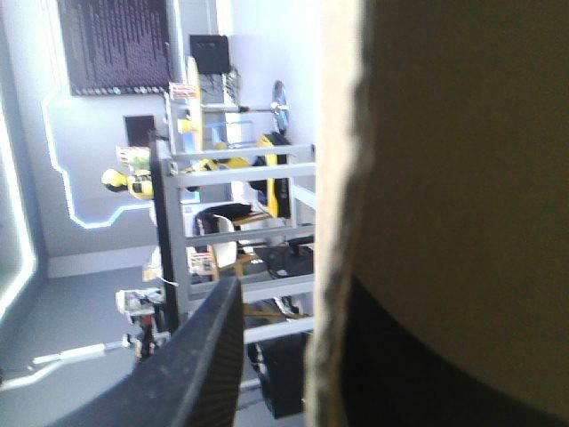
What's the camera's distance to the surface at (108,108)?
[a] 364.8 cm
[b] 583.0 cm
b
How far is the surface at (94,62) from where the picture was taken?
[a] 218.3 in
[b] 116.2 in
a
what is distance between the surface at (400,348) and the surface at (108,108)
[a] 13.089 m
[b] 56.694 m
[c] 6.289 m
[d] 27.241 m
c
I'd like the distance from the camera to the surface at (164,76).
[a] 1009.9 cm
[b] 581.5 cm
b
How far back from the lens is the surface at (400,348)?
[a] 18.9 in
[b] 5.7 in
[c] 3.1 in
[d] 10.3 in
c
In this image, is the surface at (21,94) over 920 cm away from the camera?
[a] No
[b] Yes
a
